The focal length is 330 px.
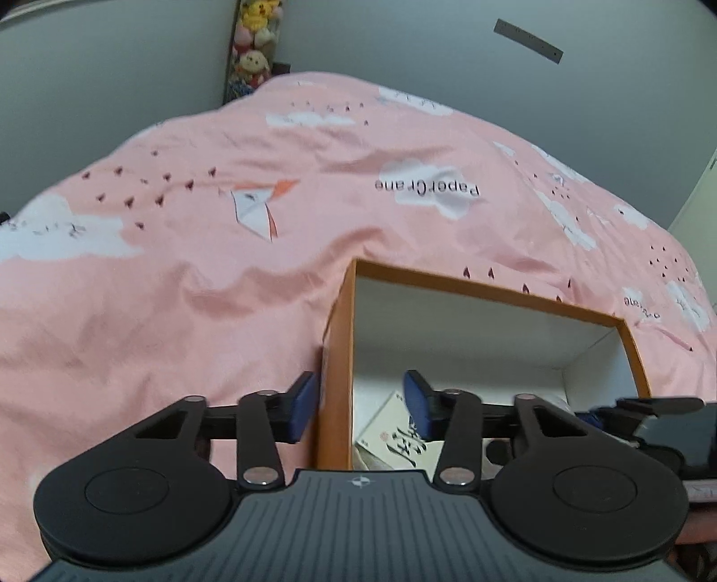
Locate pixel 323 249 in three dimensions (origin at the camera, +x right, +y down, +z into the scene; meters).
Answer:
(-0.037, -0.051, 0.333)

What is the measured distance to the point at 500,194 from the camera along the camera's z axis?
0.494 m

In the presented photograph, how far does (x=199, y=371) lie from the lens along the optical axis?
216 millimetres

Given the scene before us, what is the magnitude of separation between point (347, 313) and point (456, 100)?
1885 mm

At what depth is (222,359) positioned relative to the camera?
23.0cm

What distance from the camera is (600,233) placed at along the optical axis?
0.686m

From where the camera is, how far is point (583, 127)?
1.481 metres

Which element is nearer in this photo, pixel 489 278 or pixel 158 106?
pixel 489 278

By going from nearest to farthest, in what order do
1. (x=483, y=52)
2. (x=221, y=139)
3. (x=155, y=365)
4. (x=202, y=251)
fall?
(x=155, y=365), (x=202, y=251), (x=221, y=139), (x=483, y=52)

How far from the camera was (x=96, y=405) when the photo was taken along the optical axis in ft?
0.474

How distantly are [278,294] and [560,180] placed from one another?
0.946m

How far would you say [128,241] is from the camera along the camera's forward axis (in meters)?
0.239

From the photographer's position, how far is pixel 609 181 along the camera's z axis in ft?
5.377

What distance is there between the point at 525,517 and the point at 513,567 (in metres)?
0.011

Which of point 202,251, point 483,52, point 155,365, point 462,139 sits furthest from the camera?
point 483,52

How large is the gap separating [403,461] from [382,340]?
105mm

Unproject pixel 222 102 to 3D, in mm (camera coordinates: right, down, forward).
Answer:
(-832, -1194, 1644)

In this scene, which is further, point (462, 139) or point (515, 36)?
point (515, 36)

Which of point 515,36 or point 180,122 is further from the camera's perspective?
point 515,36

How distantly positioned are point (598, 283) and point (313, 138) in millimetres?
557

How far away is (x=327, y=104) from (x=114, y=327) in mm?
709

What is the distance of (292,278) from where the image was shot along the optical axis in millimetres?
301

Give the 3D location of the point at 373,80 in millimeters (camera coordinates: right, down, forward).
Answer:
(77, -1239, 1598)
